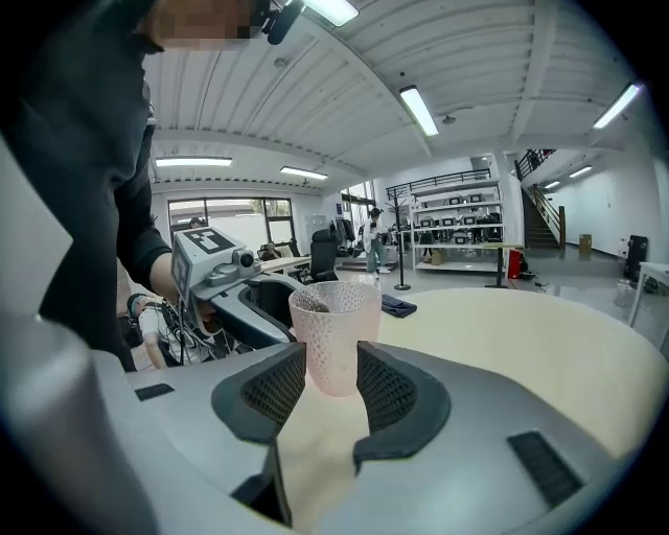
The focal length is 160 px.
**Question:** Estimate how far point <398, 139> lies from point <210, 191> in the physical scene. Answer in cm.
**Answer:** 441cm

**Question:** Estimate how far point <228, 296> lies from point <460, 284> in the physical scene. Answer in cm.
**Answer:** 323cm

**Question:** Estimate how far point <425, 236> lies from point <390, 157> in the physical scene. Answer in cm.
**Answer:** 211cm

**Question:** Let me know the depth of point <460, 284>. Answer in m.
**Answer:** 2.31m

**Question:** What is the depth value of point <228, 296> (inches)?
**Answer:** 6in

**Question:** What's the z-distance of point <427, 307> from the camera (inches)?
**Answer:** 18in

